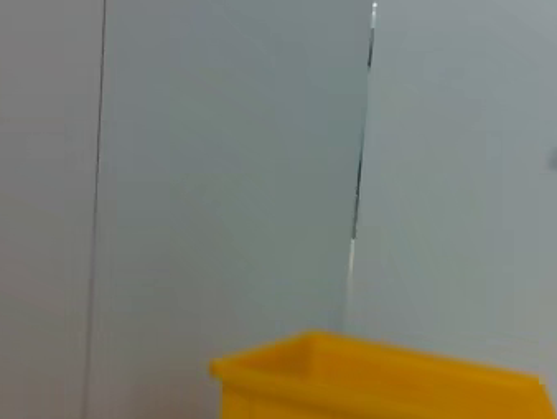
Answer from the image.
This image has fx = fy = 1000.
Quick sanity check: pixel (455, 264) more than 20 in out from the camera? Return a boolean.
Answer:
true
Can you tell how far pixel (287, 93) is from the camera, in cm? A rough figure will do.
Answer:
About 83 cm.
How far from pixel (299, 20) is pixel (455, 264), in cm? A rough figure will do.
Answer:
I get 28 cm.
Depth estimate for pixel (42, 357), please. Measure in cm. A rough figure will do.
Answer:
About 62 cm.
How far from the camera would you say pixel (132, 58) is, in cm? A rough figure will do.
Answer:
It's 66 cm away.
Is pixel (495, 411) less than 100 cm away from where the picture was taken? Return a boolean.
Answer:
true
